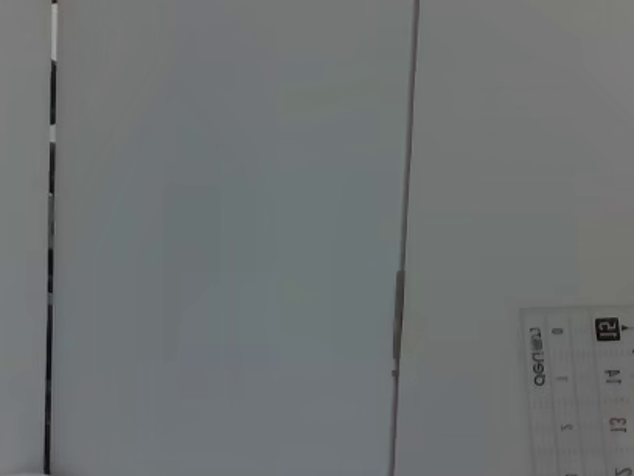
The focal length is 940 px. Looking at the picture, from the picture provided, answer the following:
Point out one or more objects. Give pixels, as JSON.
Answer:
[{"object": "clear ruler", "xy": [595, 470]}]

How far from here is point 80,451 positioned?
758 mm

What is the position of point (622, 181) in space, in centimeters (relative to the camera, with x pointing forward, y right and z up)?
(36.6, 12.1, 2.3)

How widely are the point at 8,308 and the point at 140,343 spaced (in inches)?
5.98

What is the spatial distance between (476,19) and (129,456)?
43.2cm

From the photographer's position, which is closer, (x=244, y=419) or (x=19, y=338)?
(x=244, y=419)

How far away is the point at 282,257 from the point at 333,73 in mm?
113

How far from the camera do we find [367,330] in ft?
1.62

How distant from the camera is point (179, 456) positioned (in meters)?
0.65

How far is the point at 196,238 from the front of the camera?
616mm

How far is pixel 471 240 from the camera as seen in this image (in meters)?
0.43

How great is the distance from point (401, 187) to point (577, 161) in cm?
10.7

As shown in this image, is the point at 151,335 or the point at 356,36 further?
the point at 151,335

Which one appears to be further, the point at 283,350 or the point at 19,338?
the point at 19,338

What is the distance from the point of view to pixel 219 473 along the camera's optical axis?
60.9 centimetres

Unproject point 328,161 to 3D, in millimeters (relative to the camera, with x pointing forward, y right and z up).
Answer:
(509, 6, 42)

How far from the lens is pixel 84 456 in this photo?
75.2 centimetres

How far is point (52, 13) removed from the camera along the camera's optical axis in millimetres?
754
